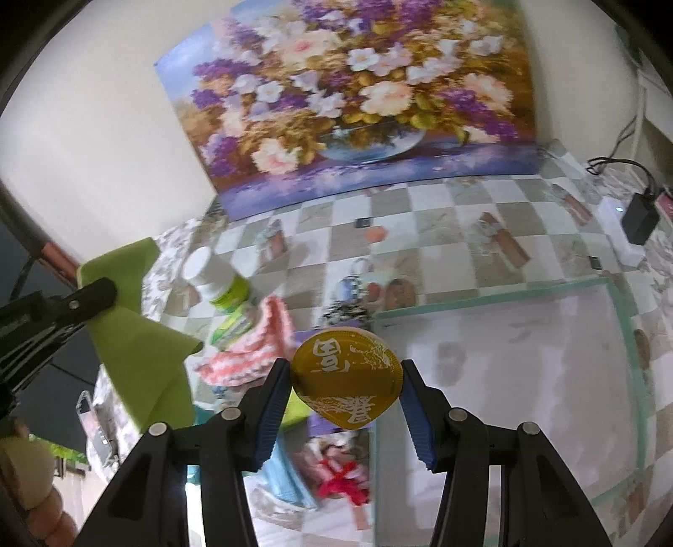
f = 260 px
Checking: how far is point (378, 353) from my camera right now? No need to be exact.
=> About 10 centimetres from the camera.
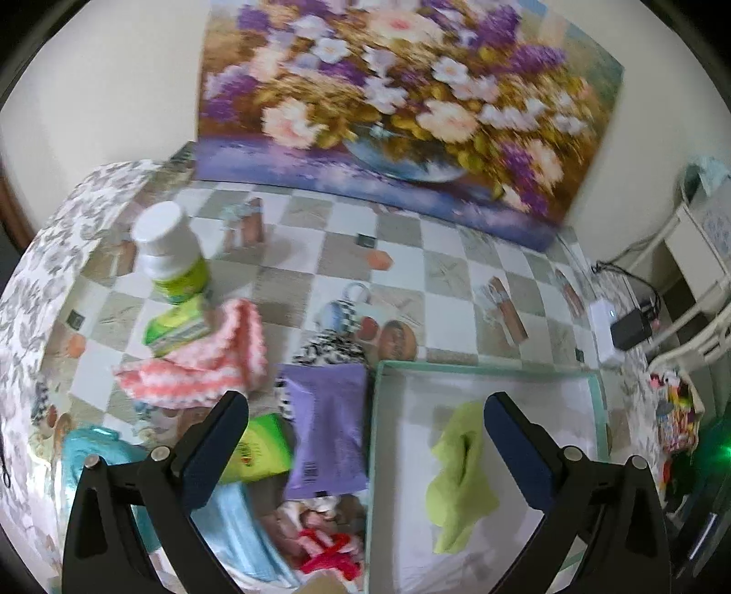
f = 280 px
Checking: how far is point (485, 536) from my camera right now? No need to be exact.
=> About 18 centimetres from the camera.
